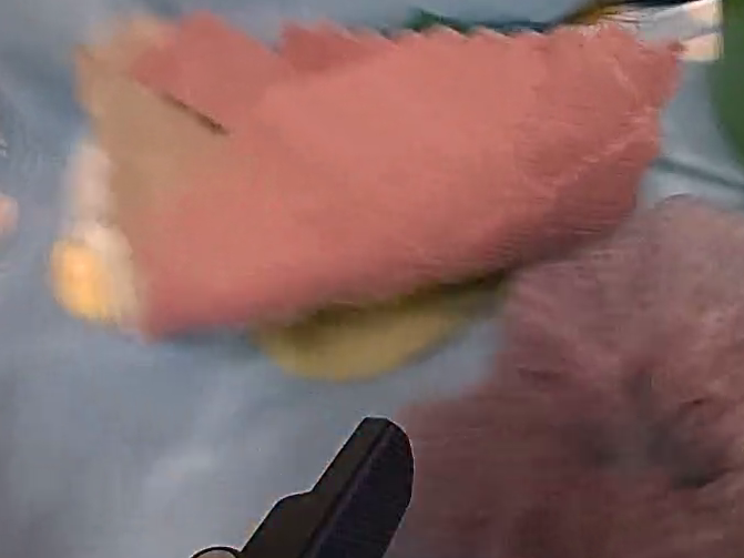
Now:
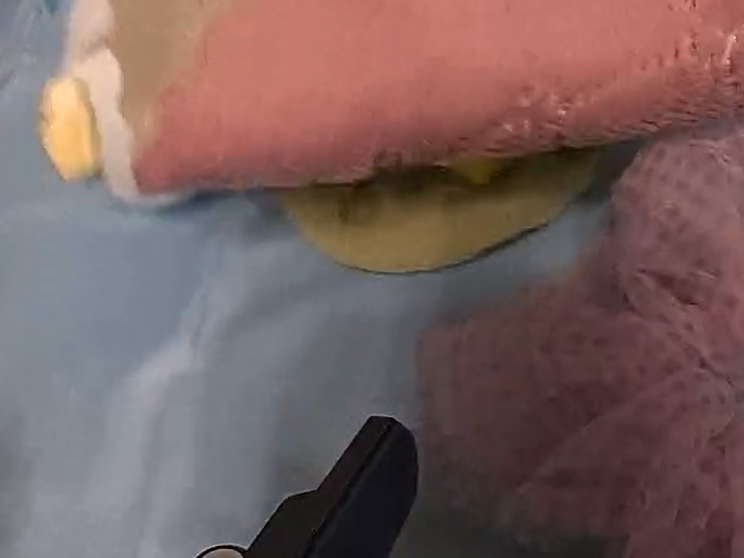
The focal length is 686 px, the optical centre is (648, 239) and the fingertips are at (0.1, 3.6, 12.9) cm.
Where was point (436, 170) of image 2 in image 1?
[358, 306]
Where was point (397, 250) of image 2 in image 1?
[346, 363]
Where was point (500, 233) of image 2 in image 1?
[421, 345]
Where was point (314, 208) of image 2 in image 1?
[280, 334]
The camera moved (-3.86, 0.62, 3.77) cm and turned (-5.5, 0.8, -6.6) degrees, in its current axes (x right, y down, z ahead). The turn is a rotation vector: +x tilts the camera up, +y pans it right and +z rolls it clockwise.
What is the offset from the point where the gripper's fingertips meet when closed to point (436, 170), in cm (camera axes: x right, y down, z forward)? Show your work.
Same point in image 1: (358, 306)
Lens distortion: too large to triangulate
Estimated depth ≈ 16.1 cm
Right of the camera ≈ -5.2 cm
Down from the camera ≈ -1.7 cm
From the fingertips = (right, down, depth) - fingertips = (-5.2, -1.7, 16.1) - (0.1, 3.6, 12.9) = (-5.3, -5.3, 3.2) cm
Would closing now pinch that exact spot? no
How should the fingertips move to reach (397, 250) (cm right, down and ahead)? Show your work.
Same point in image 1: (346, 363)
Lens distortion: too large to triangulate
Estimated depth ≈ 16.2 cm
Right of the camera ≈ -6.2 cm
Down from the camera ≈ 0.3 cm
From the fingertips = (right, down, depth) - fingertips = (-6.2, 0.3, 16.2) - (0.1, 3.6, 12.9) = (-6.3, -3.3, 3.3) cm
Would closing now pinch that exact spot? no
